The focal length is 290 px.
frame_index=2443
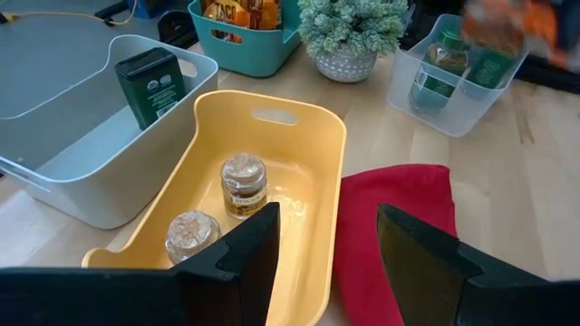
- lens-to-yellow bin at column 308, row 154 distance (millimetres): 310
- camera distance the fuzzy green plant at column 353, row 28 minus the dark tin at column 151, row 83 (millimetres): 80
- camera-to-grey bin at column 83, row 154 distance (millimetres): 317
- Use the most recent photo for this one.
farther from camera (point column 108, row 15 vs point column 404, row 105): point column 108, row 15
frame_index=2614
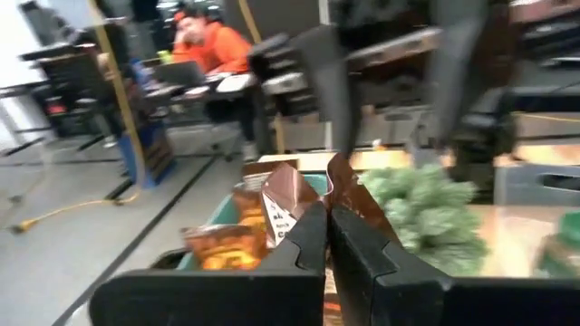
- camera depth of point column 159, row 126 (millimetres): 2939
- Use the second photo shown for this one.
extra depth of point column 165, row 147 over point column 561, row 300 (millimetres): 2938
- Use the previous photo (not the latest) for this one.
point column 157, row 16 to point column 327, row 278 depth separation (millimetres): 2366
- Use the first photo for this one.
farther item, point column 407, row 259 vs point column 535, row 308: point column 407, row 259
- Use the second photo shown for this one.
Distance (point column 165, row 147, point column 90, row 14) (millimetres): 1726
